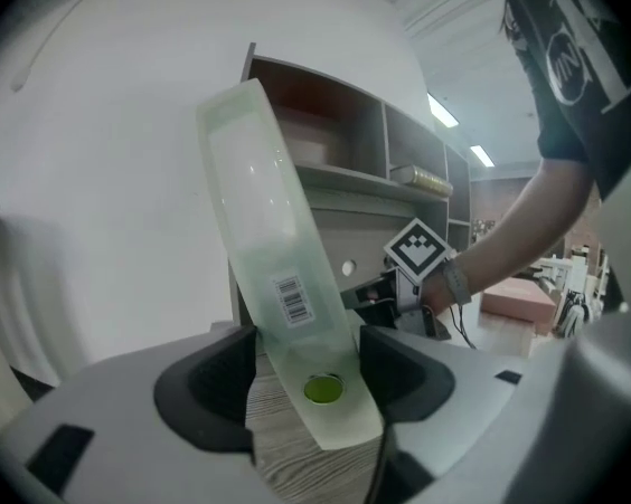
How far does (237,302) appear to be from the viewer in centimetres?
24.1

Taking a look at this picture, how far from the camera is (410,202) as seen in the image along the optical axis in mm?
540

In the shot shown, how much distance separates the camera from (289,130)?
1.173ft

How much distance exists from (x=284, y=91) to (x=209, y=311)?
541 mm

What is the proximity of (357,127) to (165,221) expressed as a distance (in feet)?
1.756

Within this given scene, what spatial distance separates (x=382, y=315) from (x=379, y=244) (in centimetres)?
34.6

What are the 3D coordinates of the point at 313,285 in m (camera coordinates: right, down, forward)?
(-0.001, 0.018, 0.091)

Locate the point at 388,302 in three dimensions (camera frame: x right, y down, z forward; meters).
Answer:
(0.099, 0.068, 0.215)

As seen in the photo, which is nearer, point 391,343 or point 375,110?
point 391,343

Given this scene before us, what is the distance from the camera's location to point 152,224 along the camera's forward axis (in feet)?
0.890

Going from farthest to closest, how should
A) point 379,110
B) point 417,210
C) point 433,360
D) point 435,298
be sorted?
point 417,210 → point 379,110 → point 435,298 → point 433,360

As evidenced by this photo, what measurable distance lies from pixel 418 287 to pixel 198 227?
413 millimetres

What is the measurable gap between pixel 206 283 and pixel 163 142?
1.113 ft

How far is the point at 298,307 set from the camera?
0.089 metres

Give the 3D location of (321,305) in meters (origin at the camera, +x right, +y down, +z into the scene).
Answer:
(0.003, 0.029, 0.090)

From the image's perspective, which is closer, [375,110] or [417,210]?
[375,110]

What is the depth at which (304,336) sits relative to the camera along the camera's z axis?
0.290 feet

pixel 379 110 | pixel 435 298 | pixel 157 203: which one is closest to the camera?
pixel 435 298

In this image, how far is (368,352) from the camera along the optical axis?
0.081m

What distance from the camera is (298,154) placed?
0.377 meters

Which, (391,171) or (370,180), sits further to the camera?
(391,171)

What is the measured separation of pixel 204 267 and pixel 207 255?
0.030m

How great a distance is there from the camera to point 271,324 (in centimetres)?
8.9
